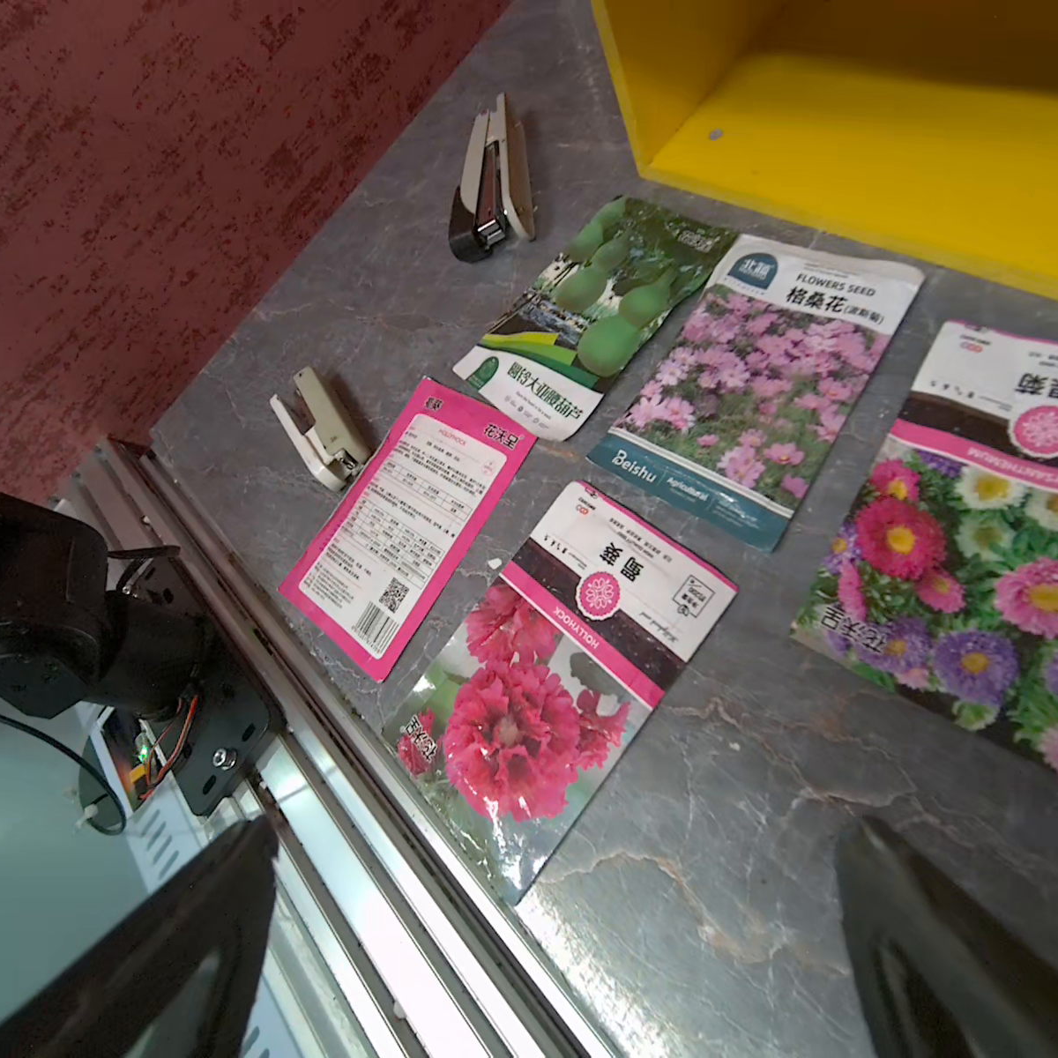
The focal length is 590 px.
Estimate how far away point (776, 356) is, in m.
0.327
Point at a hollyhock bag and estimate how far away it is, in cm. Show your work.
Position in the image: (540, 689)
Edge pixels: (445, 823), (653, 529)
Apparent size = √((653 - 445)² + (823 - 529)²) = 360 px
Actual size ≈ 17.6 cm
Depth = focal length · actual size / apparent size = 590 · 17.6 / 360 = 28.8 cm
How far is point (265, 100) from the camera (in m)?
0.572
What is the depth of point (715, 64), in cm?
41.4
